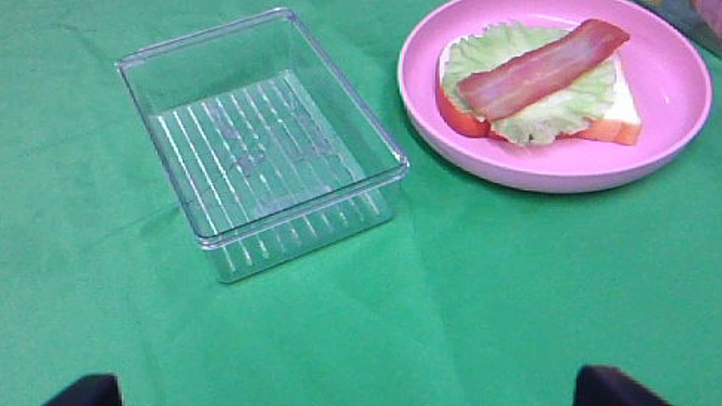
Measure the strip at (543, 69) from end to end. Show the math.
Real span ≈ 12.4 cm
Edge pixels: (469, 105), (623, 31)
Span in the image = sqrt((623 - 469)^2 + (105 - 31)^2) = 171 px
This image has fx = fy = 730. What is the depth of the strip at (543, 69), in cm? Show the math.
Distance = focal length * real span / span in the image = 730 * 12.4 / 171 = 52.9 cm
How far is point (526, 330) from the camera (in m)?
0.414
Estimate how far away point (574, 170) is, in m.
0.484
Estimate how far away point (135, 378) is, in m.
0.404
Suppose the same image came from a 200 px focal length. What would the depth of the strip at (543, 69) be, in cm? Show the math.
Distance = focal length * real span / span in the image = 200 * 12.4 / 171 = 14.5 cm
